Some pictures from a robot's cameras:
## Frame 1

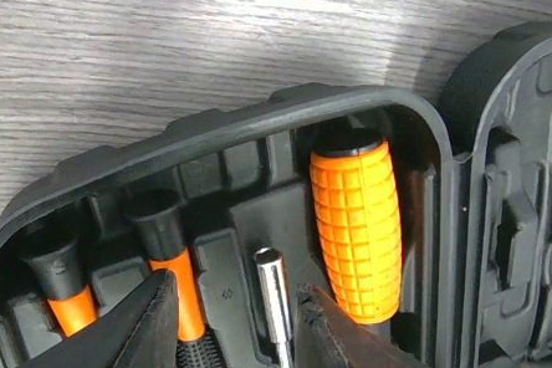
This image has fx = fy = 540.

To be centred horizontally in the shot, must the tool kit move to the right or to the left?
Left.
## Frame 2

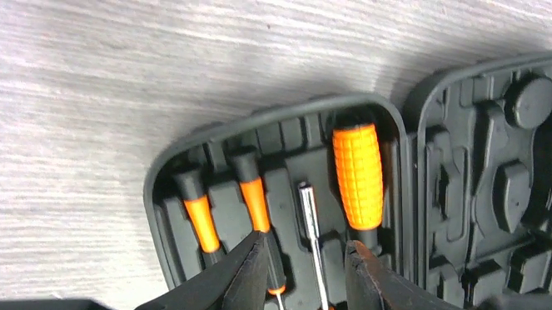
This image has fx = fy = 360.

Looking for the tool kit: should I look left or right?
Right.
